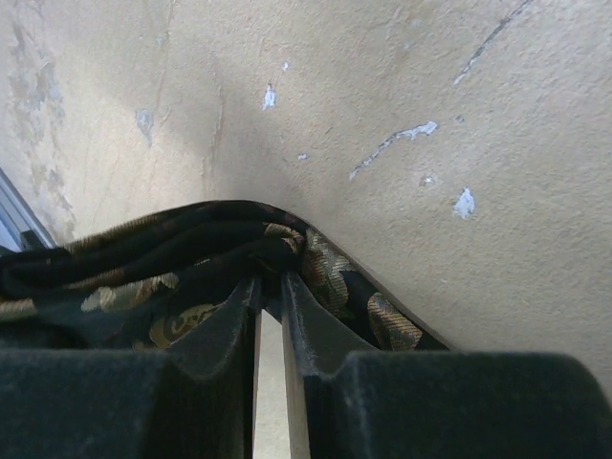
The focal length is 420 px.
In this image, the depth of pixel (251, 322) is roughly 0.11 metres.
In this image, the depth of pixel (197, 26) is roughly 0.15 metres.
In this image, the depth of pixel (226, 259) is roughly 0.13 metres.
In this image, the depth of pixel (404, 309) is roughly 0.13 metres.
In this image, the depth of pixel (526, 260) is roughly 0.10 metres.
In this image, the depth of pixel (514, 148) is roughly 0.10 metres.
